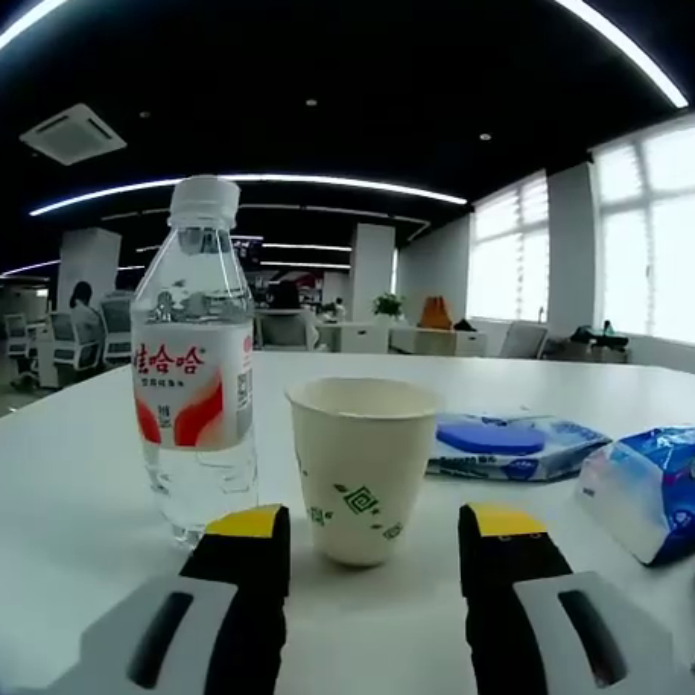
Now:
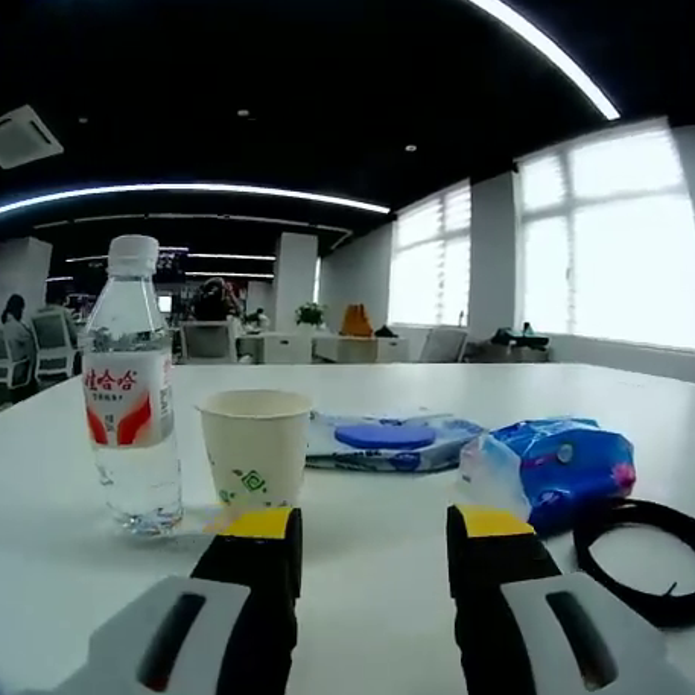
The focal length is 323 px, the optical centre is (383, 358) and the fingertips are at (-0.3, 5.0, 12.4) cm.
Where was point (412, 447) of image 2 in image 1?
[526, 453]
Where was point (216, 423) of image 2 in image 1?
[312, 422]
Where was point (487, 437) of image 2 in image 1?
[618, 445]
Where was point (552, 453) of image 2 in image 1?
[687, 467]
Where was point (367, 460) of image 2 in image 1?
[478, 466]
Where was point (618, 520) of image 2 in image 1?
out of view
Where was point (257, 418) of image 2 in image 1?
[371, 419]
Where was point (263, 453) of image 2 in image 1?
[378, 466]
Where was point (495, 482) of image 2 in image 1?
[625, 498]
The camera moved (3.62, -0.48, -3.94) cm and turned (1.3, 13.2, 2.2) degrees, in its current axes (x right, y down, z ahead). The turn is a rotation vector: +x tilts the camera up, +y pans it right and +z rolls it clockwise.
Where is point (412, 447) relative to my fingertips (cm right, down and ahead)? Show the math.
Match in image 1: (526, 453)
Lens distortion: too large to triangulate
Estimated depth ~ 30.6 cm
Right of the camera ~ 2.9 cm
Down from the camera ~ 8.7 cm
From the fingertips = (right, down, depth) - fingertips = (2.9, 8.7, 30.6) - (-0.3, 5.0, 12.4) = (3.2, 3.7, 18.2) cm
Between the fingers? no
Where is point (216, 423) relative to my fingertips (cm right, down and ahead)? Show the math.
Match in image 1: (312, 422)
Lens distortion: too large to triangulate
Estimated depth ~ 15.3 cm
Right of the camera ~ -8.9 cm
Down from the camera ~ 3.5 cm
From the fingertips = (right, down, depth) - fingertips = (-8.9, 3.5, 15.3) - (-0.3, 5.0, 12.4) = (-8.6, -1.5, 2.9) cm
Between the fingers? no
